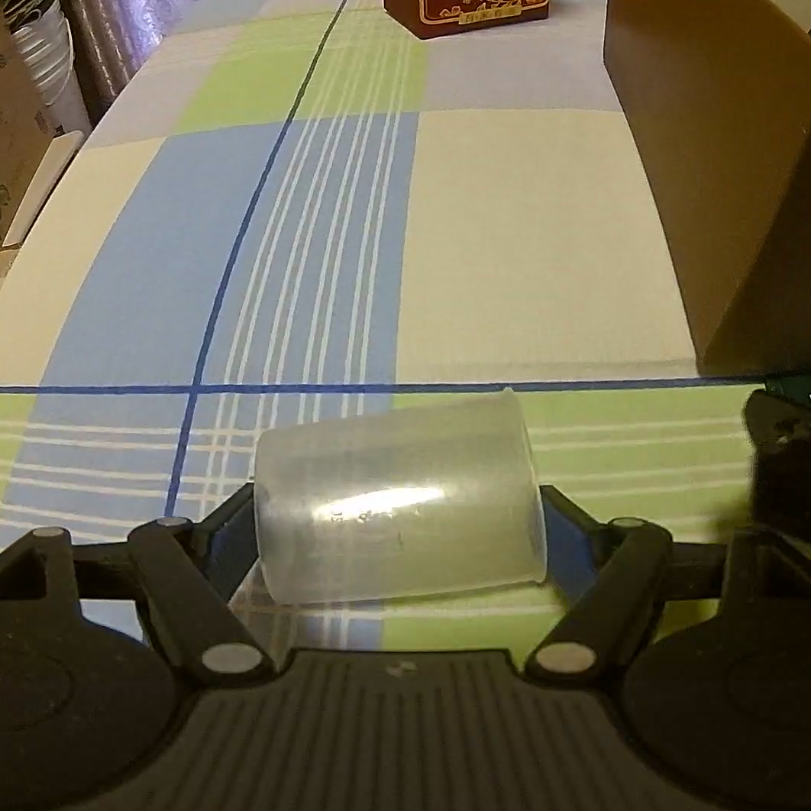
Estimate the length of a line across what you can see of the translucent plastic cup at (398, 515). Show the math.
Physical span ≈ 4.8 cm
Edge pixels: (386, 413), (408, 596)
Span in pixels = √((408 − 386)² + (596 − 413)²) = 184 px
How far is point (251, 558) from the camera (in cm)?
12.9
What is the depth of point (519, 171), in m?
0.26
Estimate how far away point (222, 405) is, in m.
0.19
